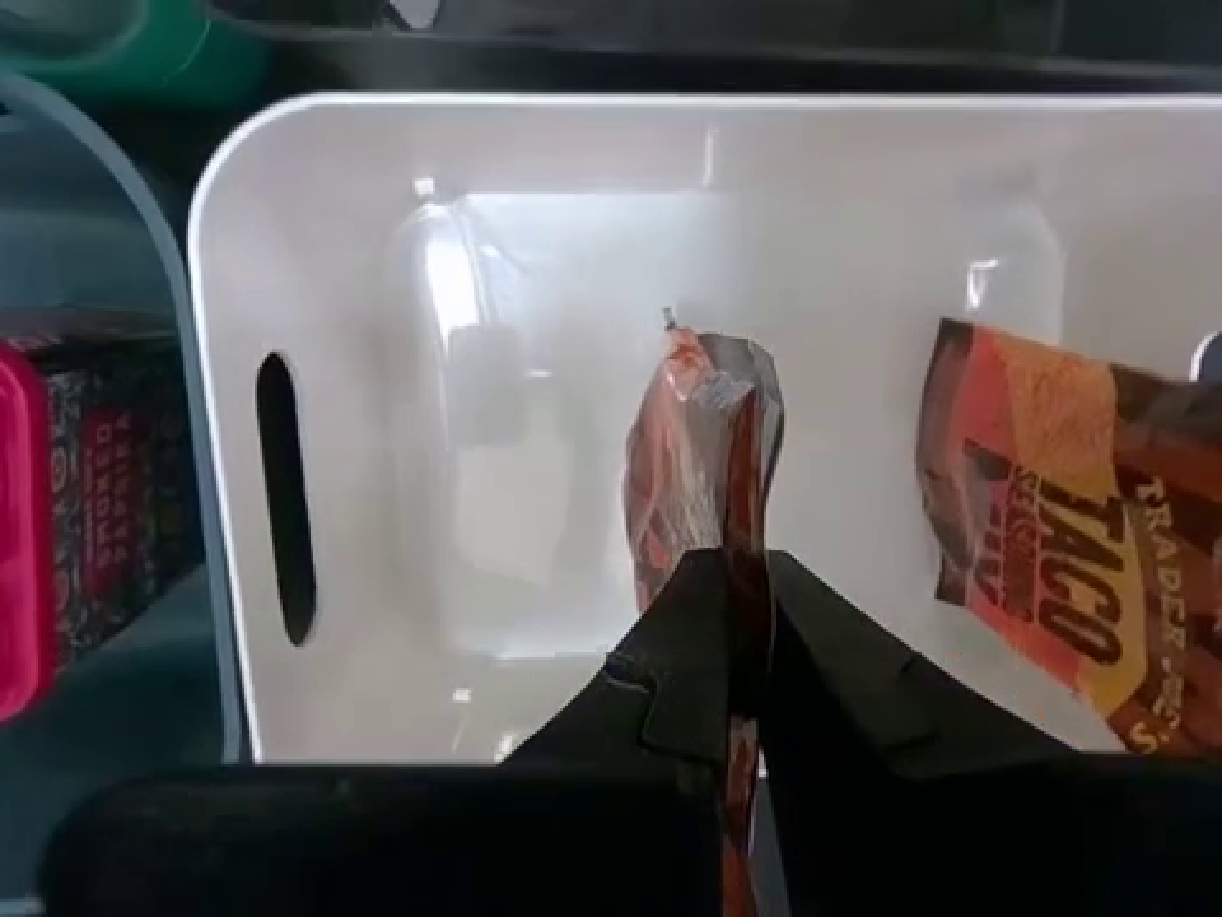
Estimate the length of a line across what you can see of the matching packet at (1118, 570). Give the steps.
True span ≈ 6.1 cm
Edges: (1090, 703), (1160, 380)
Apparent span = sqrt((1160 - 1090)^2 + (703 - 380)^2) = 330 px
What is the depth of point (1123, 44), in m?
0.214
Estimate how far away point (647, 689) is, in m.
0.069
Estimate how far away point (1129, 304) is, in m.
0.196
